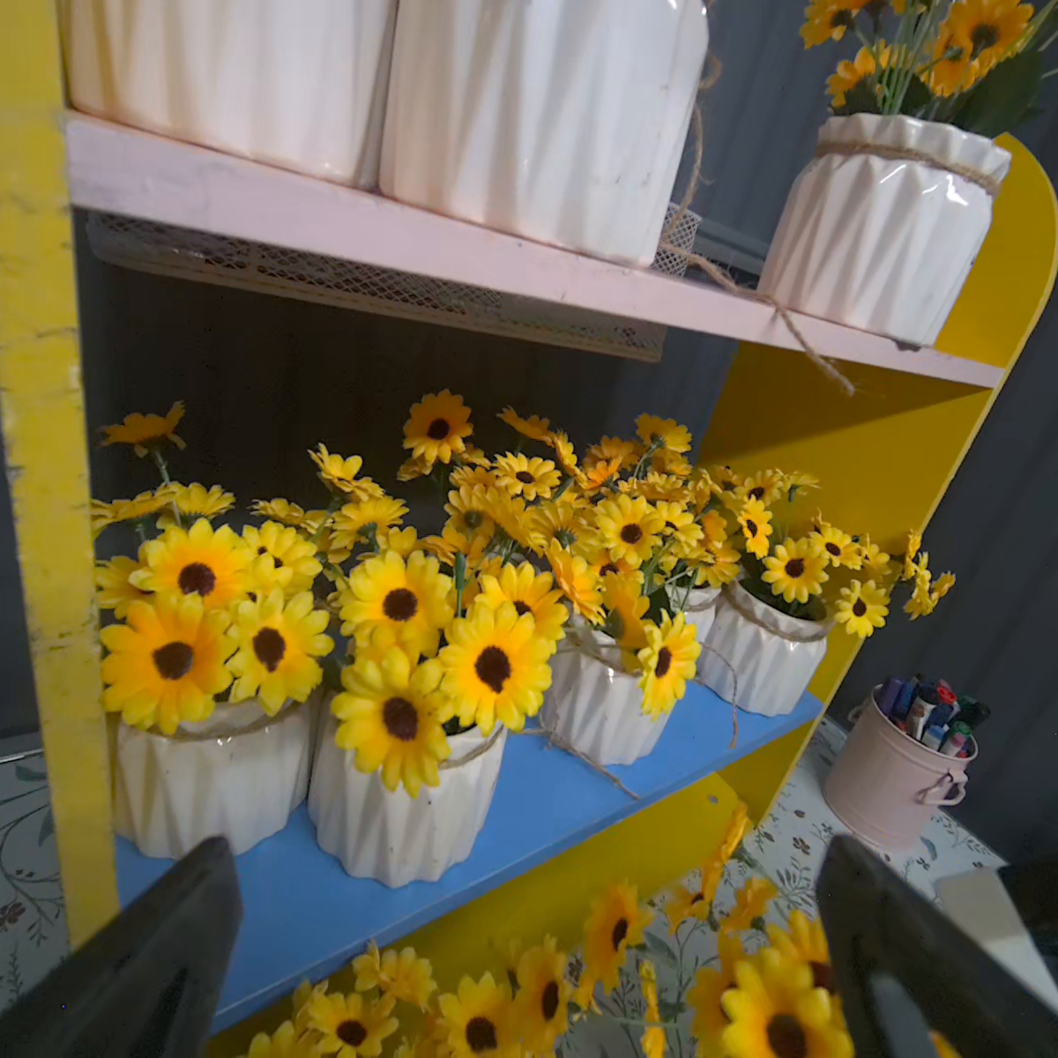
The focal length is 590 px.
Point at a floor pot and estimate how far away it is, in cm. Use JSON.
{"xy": [887, 211], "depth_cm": 26.1}
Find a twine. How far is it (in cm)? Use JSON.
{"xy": [969, 174], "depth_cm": 25.5}
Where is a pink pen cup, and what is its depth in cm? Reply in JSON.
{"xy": [892, 780], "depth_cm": 55.3}
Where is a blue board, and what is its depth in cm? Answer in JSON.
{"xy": [316, 912], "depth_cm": 25.6}
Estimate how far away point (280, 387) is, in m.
0.463
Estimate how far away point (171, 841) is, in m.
0.251
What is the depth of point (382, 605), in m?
0.207
